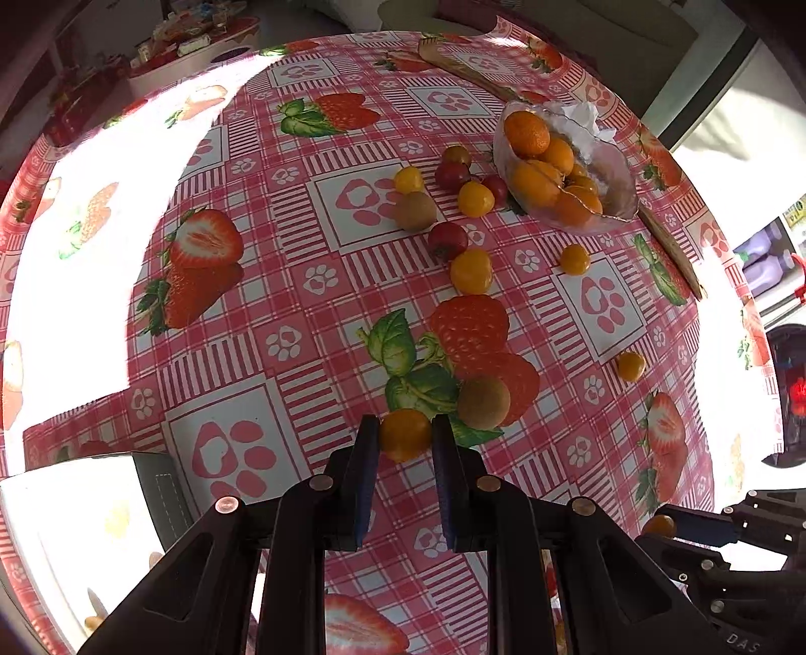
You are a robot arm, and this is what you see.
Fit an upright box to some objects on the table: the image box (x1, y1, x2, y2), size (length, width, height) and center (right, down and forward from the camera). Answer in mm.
- red tomato: [427, 222, 468, 261]; [21, 19, 19]; [25, -46, 172] mm

